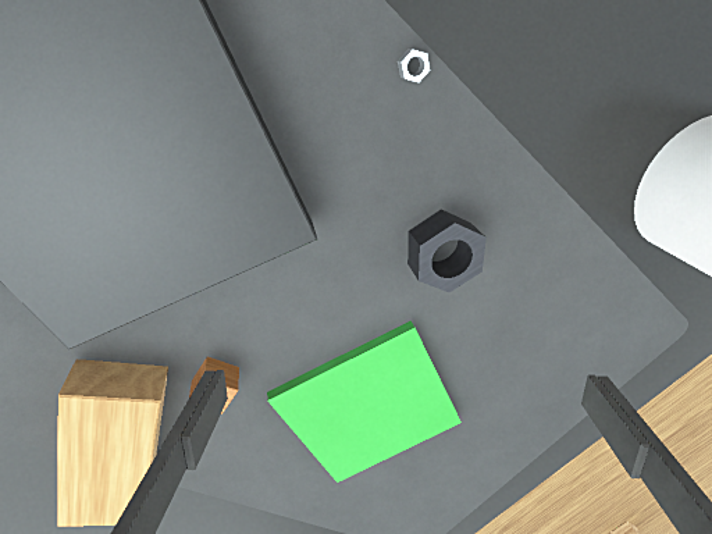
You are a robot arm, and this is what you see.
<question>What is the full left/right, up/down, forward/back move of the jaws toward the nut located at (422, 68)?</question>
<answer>1.5 cm to the right, 8.6 cm up and 12.7 cm forward to reach the nut located at (422, 68).</answer>
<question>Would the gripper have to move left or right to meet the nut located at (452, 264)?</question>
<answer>I'd say right.</answer>
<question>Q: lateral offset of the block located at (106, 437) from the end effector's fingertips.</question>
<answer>That's 15.4 cm to the left.</answer>
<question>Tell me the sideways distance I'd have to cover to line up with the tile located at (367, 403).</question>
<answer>About 0.9 cm to the left.</answer>
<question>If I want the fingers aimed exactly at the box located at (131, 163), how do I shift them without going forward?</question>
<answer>10.9 cm to the left and 4.9 cm up to line up with the box located at (131, 163).</answer>
